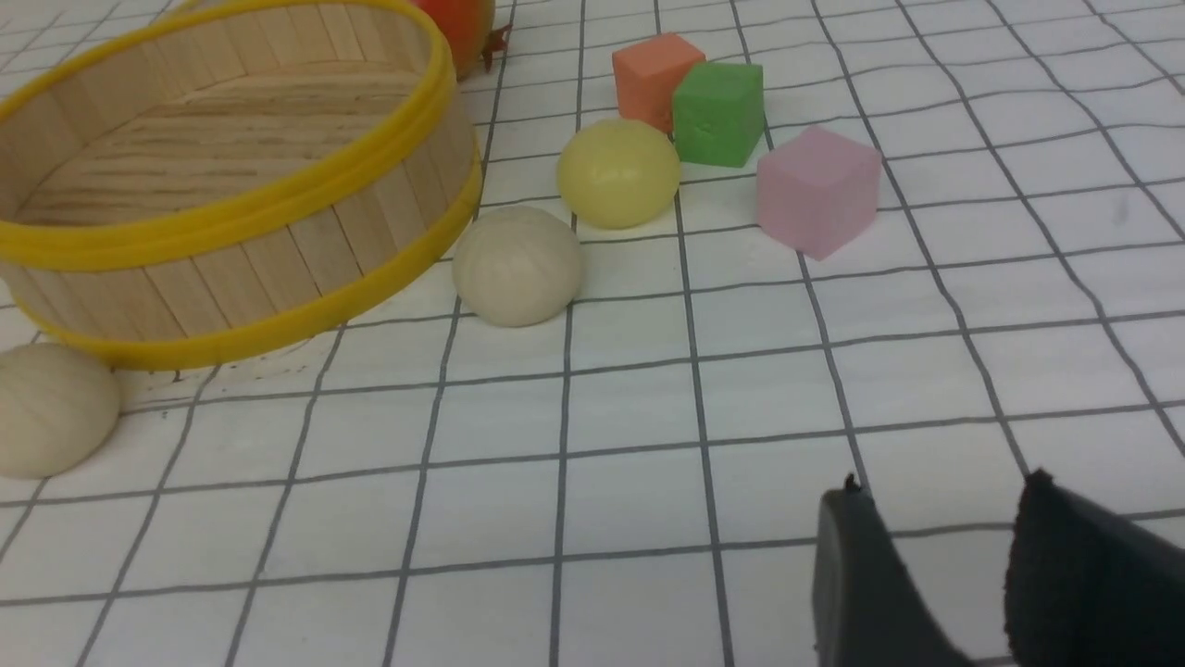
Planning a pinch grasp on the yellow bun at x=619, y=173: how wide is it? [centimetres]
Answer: 5.5 cm
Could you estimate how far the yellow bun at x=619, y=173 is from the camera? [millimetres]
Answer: 359 mm
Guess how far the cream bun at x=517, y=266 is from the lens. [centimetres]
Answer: 32.4 cm
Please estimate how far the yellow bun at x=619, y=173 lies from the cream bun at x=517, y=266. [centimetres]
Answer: 6.8 cm
